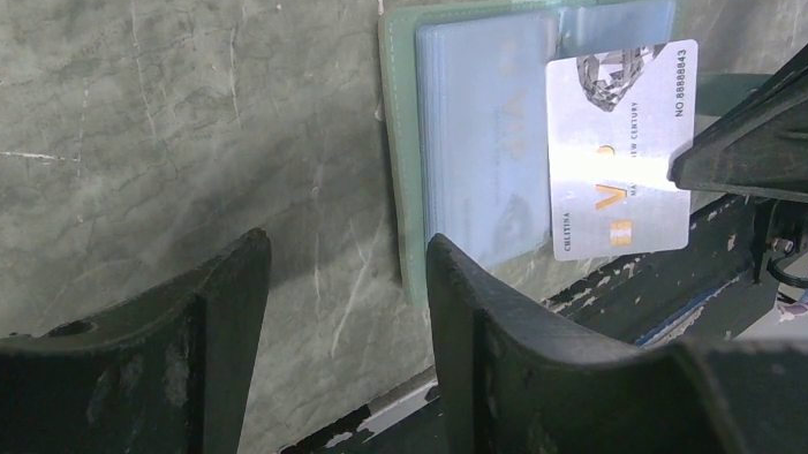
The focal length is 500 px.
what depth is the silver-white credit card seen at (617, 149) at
Around 8 in.
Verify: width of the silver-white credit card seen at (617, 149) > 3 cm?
Yes
